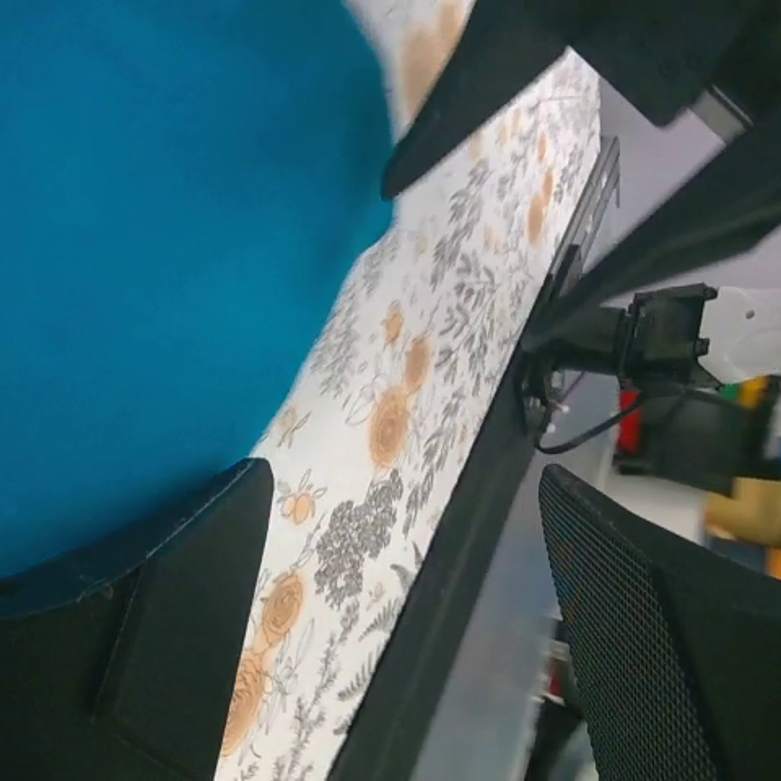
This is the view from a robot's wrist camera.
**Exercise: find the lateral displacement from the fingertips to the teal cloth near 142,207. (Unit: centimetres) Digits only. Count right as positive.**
-5.8

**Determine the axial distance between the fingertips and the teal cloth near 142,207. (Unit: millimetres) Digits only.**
43

